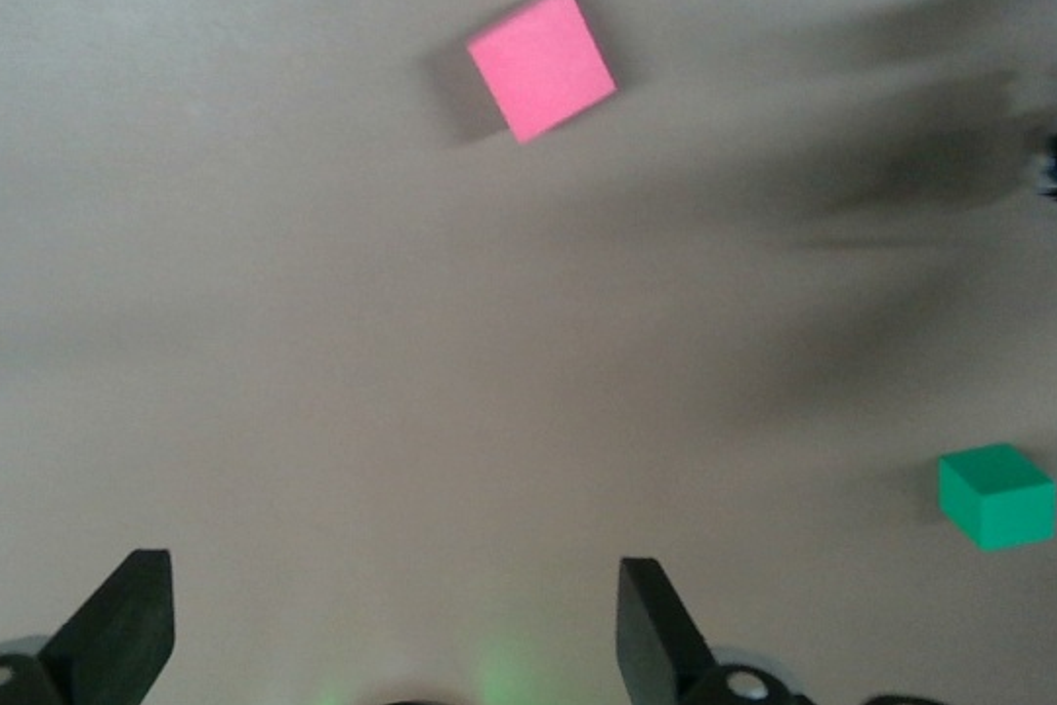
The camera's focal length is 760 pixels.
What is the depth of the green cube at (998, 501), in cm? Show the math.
True size: about 7.1 cm
Endpoints: (987, 445), (1008, 546)
Size in pixels = sqrt((1008 - 987)^2 + (546 - 445)^2) = 103 px
Depth = focal length * true size / size in pixels = 760 * 7.1 / 103 = 52.4 cm
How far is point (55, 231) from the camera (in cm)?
50.1
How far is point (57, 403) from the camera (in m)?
0.55
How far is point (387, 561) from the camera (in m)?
0.60
